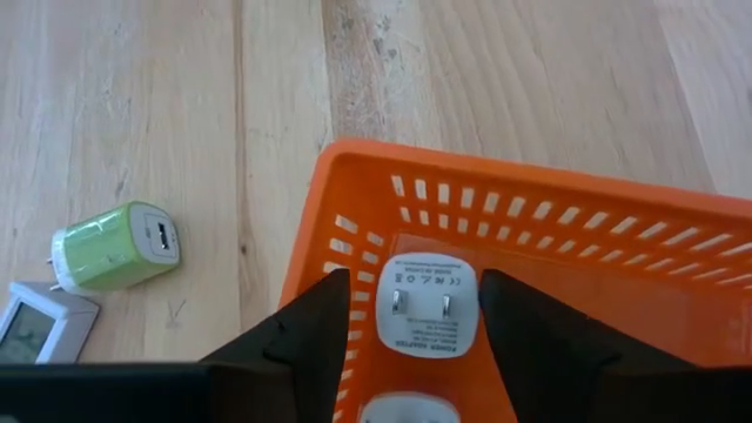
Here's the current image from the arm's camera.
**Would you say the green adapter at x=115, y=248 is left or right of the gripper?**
Left

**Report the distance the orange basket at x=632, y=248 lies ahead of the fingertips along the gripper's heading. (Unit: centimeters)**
0.6 centimeters

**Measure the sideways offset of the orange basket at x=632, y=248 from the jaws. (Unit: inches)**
2.6 inches right

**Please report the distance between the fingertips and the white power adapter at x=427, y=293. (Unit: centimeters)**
0.6 centimeters

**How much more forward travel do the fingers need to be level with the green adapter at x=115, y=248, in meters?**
0.031 meters

